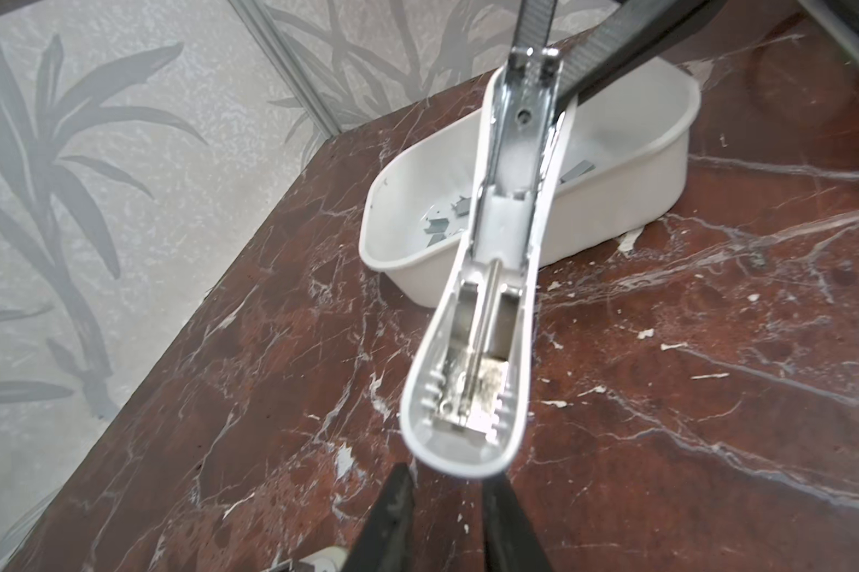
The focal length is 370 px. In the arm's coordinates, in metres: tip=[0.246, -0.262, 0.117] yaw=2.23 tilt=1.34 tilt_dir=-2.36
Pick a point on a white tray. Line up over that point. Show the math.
White tray: pixel (640, 166)
Going straight down, the gripper lands at: (443, 485)
Offset right in the picture: about 0.103 m
Offset up in the picture: about 0.158 m
Picture right, in the arm's axes = (cos(yaw), sin(yaw)) = (cos(2.23), sin(2.23)) = (-0.612, 0.790)
Picture up, in the arm's axes = (-sin(yaw), cos(yaw)) = (-0.790, -0.612)
Move = offset right * picture right + offset up * picture up = 0.103 * (-0.612, 0.790) + 0.158 * (-0.790, -0.612) = (-0.188, -0.015) m
Target = tip + move = (0.246, -0.262) + (-0.188, -0.015) = (0.058, -0.277) m
Length of the move = sqrt((-0.188)^2 + (-0.015)^2) = 0.189 m
Lined up already (within 0.02 m)? 0.189 >= 0.02, so no
